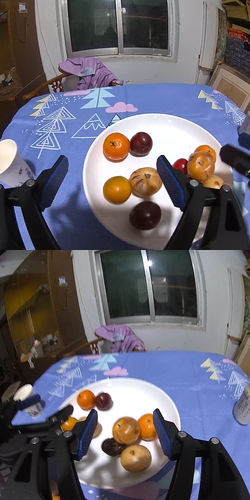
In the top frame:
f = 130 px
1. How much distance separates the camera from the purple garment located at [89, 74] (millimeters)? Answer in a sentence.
The purple garment located at [89, 74] appears at a camera distance of 855 millimeters.
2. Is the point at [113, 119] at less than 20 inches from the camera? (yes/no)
Yes.
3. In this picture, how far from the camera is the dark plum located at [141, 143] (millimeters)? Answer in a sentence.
The dark plum located at [141, 143] lies at roughly 209 millimeters from the camera.
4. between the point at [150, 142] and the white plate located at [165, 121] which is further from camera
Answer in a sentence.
Of the point at [150, 142] and the white plate located at [165, 121], the one with the larger depth is the white plate located at [165, 121].
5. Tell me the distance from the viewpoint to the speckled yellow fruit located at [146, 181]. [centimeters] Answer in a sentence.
The distance between the lens and the speckled yellow fruit located at [146, 181] is 15.2 centimeters.
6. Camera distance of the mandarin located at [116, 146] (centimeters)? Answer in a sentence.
Seen from the camera, the mandarin located at [116, 146] lies at a depth of 19.7 centimeters.
